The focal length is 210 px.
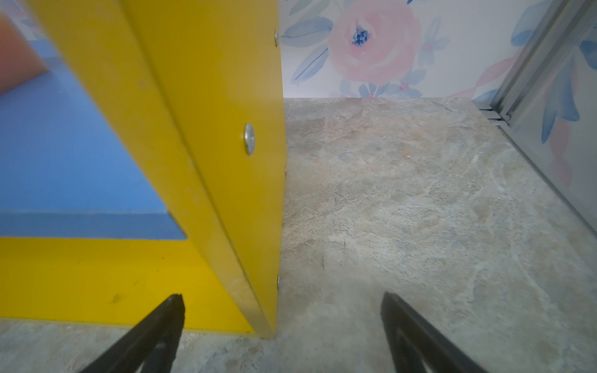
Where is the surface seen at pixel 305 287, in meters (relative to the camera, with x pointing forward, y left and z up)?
(0.171, -0.019, -0.078)

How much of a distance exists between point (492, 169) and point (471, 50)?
0.689ft

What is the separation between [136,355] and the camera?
6.0 cm

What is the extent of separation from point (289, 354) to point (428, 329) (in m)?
0.107

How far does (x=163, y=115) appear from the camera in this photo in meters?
0.035

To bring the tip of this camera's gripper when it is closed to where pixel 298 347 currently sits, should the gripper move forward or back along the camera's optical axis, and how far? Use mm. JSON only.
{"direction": "forward", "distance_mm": 53}

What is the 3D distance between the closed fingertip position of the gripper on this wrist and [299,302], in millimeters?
80

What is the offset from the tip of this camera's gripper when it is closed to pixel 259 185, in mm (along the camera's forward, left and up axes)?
(3, 10, 51)

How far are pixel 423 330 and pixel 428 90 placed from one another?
0.430 meters

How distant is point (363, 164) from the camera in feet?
0.869

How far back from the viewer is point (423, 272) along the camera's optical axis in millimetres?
174

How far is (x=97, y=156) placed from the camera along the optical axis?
67 millimetres

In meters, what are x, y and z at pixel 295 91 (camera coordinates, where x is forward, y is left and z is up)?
(0.422, -0.025, 0.180)

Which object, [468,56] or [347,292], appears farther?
[468,56]

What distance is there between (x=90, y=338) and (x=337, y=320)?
0.190 metres

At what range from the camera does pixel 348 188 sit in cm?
24.1

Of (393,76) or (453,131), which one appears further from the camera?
(393,76)

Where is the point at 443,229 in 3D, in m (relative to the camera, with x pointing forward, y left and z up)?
(0.198, -0.153, -0.039)

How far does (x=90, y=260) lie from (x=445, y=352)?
0.261 meters

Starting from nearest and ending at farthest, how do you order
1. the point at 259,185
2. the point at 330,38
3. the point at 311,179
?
the point at 259,185, the point at 311,179, the point at 330,38

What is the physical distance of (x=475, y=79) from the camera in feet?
1.166

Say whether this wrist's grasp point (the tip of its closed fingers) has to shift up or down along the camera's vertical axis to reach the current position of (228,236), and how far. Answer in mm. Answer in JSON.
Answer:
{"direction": "up", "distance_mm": 38}

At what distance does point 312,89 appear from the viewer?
0.414 m

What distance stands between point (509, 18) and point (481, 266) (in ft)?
1.153

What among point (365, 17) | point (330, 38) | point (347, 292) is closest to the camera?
point (347, 292)

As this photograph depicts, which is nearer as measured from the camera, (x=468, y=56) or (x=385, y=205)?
(x=385, y=205)

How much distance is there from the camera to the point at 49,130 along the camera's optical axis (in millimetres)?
81
